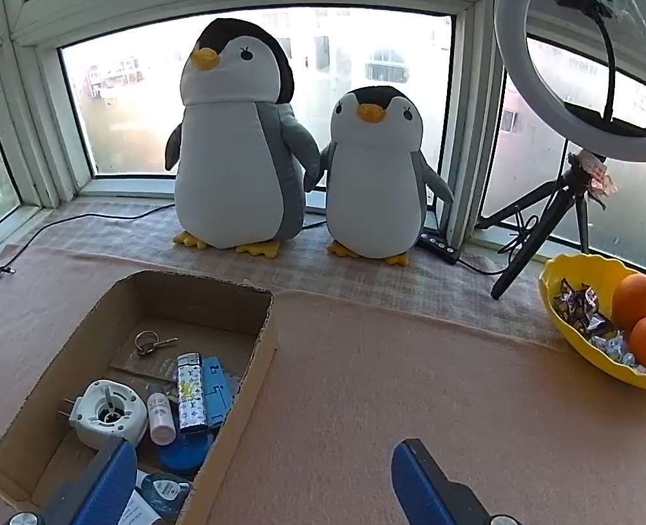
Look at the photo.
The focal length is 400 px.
**What's the camera depth reading for the surface at [191, 504] (inches)? Return JSON.**
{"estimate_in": 8}

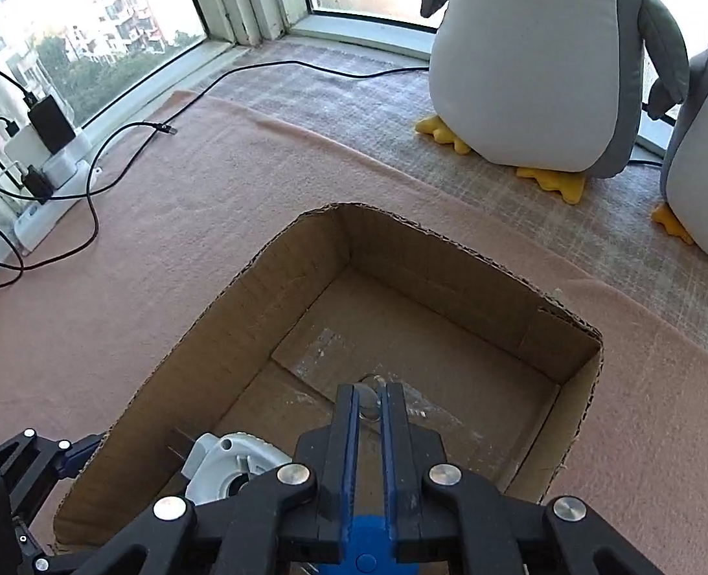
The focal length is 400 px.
**What's the camera depth reading for the surface at [590, 68] (inches)? Return JSON.**
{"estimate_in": 8}

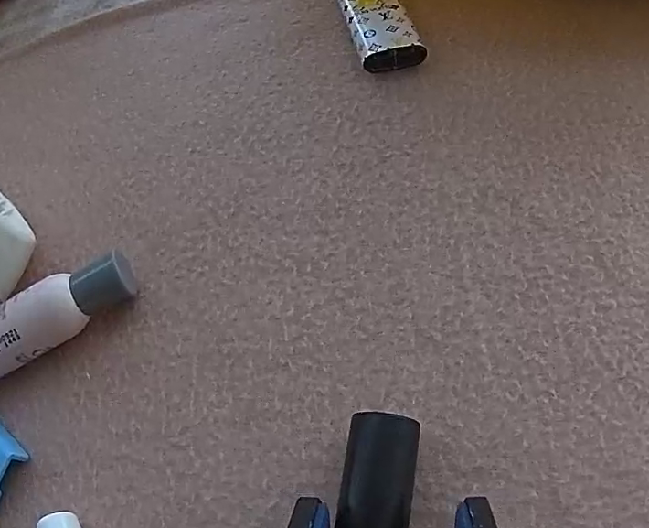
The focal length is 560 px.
**What's the camera depth reading for the surface at [362, 125] (inches)? Return JSON.**
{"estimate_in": 7}

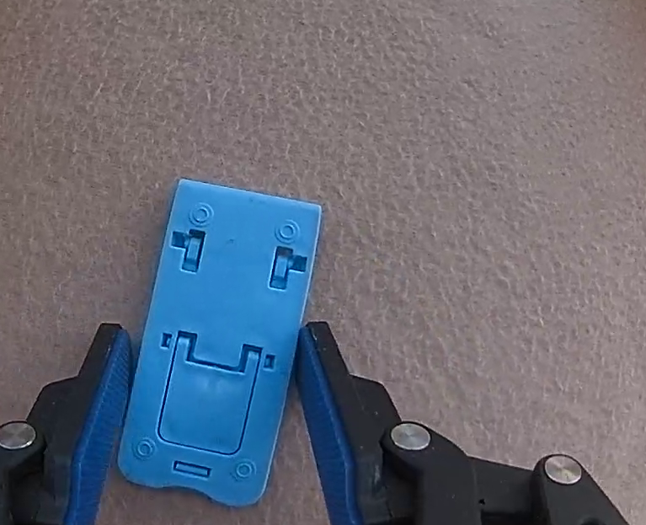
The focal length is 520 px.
**What's the camera depth reading for the surface at [428, 49] (inches)? Return JSON.**
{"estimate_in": 6}

